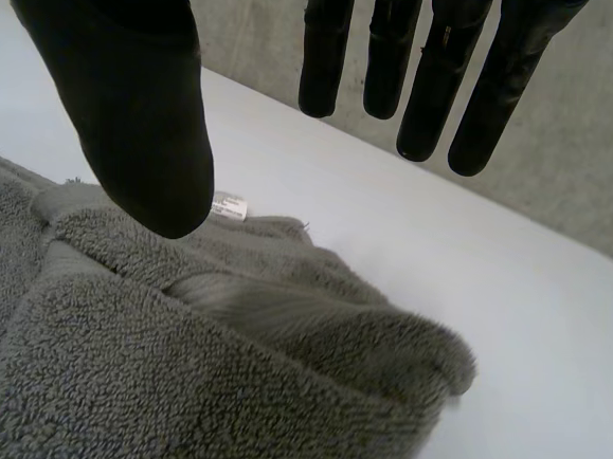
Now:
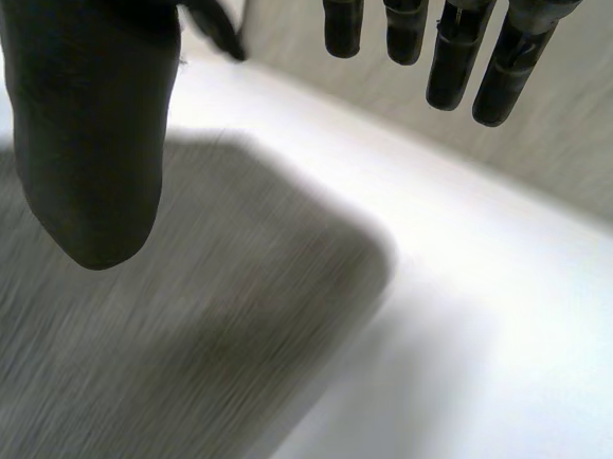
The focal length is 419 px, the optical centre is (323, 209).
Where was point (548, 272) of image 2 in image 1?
[237, 158]
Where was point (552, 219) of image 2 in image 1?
[280, 123]
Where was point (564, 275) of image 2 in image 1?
[253, 160]
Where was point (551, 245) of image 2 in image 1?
[259, 141]
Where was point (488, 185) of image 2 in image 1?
[229, 96]
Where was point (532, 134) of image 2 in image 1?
[274, 49]
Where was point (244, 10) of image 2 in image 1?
out of view
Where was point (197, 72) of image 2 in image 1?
out of view
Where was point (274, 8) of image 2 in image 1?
out of view
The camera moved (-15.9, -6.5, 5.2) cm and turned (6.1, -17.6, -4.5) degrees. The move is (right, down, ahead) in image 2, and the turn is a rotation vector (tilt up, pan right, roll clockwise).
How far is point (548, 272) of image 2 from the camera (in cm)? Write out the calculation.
Same point in image 1: (237, 158)
Lens distortion: small
Corrected for the turn = (237, 158) rotated by (-6.1, 17.6, 4.5) degrees = (370, 202)
Shift in x = 370 - 548 = -178 px
Pixels from centre = 370 - 323 = 47 px
Depth = (focal length × move right - pixels from centre × move ahead) / shift = (419 × (-15.9) - 47 × 5.2) / (-178) = (-6662.1 - 244.4) / (-178) = -6906.5 / (-178) = 38.8 cm
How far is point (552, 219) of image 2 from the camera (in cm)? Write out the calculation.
Same point in image 1: (280, 123)
Lens distortion: small
Corrected for the turn = (280, 123) rotated by (-6.1, 17.6, 4.5) degrees = (415, 170)
Shift in x = 415 - 552 = -137 px
Pixels from centre = 415 - 323 = 92 px
Depth = (focal length × move right - pixels from centre × move ahead) / shift = (419 × (-15.9) - 92 × 5.2) / (-137) = (-6662.1 - 478.4) / (-137) = -7140.5 / (-137) = 52.1 cm
